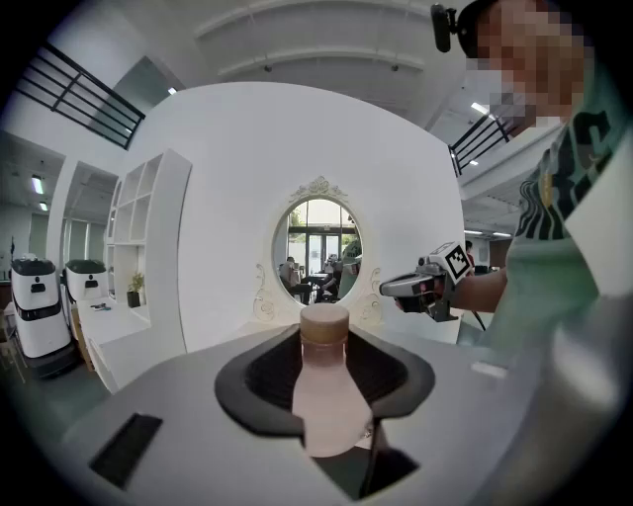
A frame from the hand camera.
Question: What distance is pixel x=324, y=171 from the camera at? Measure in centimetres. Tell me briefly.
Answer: In camera coordinates, pixel x=324, y=171 has a depth of 73.0 centimetres.

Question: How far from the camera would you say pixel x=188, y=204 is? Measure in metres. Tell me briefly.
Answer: Seen from the camera, pixel x=188, y=204 lies at a depth of 0.847 metres.

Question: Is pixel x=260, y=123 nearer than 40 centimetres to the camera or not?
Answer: No

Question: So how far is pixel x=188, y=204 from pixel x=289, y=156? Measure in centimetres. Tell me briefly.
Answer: Pixel x=188, y=204 and pixel x=289, y=156 sit about 79.8 centimetres from each other.

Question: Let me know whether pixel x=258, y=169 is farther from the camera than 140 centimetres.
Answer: No

